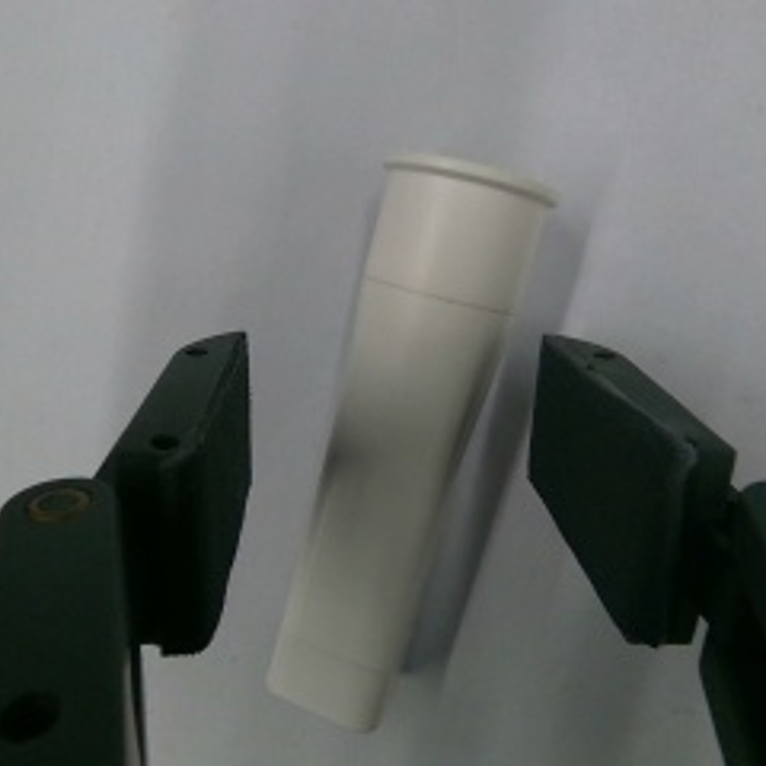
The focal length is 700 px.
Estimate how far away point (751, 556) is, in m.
0.067
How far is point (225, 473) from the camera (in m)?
0.084
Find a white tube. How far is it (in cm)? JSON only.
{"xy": [464, 212], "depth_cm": 9.7}
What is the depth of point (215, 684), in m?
0.147
